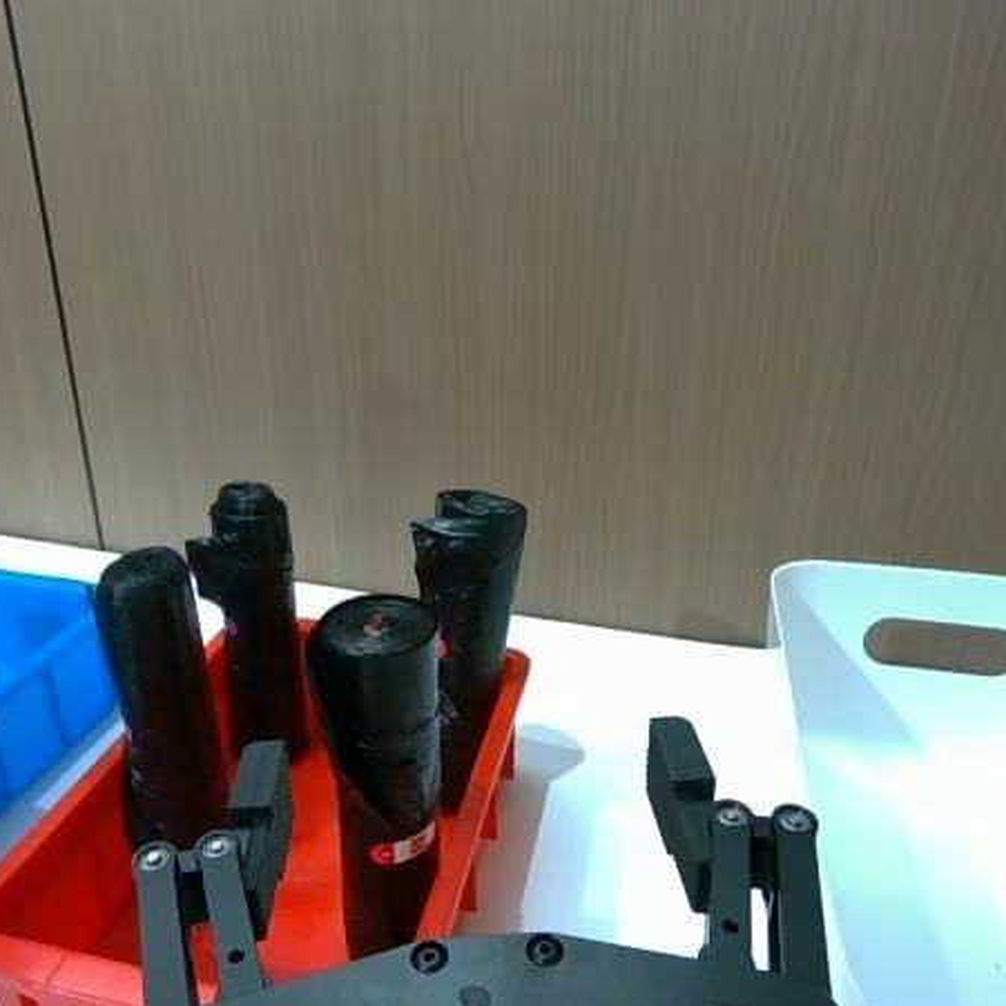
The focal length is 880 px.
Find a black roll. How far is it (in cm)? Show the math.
Pixel: (143, 601)
Endpoints: (121, 704), (207, 691)
Span in the image = √((207 − 121)² + (704 − 691)²) = 87 px
Physical span ≈ 3.6 cm
Distance = focal length × physical span ÷ span in the image = 880 × 3.6 ÷ 87 = 36.4 cm
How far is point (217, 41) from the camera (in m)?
0.58
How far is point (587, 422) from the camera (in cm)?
59.6
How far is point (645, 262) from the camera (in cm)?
54.7
